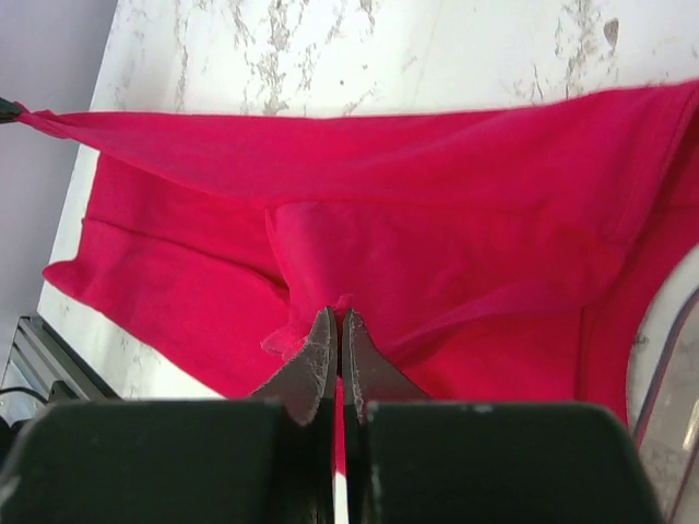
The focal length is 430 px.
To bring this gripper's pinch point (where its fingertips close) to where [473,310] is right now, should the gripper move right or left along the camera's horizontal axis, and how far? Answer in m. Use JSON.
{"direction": "right", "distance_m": 0.073}

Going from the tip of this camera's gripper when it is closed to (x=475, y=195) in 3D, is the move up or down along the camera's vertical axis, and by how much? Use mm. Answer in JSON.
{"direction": "up", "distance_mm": 61}

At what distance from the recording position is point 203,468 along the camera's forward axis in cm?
3.1

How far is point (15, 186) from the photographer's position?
656mm

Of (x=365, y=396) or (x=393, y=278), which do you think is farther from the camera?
(x=393, y=278)

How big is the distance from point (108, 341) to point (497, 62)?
50.3cm

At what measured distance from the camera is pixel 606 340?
0.204m

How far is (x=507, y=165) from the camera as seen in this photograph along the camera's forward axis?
0.243 metres

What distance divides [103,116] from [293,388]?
49.0 centimetres

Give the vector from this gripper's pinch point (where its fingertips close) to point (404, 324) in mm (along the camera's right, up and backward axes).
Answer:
(36, -16, -109)

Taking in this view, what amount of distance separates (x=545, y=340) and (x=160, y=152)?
14.67 inches

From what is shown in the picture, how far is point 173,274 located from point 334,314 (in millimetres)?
345

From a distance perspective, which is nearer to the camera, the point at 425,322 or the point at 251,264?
the point at 425,322

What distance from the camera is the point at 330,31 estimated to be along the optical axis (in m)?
0.356

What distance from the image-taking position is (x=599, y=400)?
0.202m

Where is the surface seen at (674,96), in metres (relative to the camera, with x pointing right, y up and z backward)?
(0.152, 0.078, -0.197)

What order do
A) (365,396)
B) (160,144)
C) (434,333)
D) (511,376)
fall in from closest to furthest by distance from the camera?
(365,396)
(511,376)
(434,333)
(160,144)

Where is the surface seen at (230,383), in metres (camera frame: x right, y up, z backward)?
(-0.098, -0.102, -0.360)

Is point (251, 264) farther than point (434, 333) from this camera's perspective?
Yes

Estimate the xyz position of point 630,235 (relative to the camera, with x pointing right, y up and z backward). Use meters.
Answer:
(0.134, 0.013, -0.200)

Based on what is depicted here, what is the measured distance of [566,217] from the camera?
22.0 centimetres

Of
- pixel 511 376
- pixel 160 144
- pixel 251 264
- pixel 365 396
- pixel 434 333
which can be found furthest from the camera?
pixel 160 144

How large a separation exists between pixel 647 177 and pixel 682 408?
10.5 centimetres

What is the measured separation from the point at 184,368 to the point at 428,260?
0.269m

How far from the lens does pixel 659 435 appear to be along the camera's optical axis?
190mm

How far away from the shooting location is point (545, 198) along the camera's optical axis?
228 mm

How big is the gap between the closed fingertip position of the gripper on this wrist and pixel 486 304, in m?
0.118
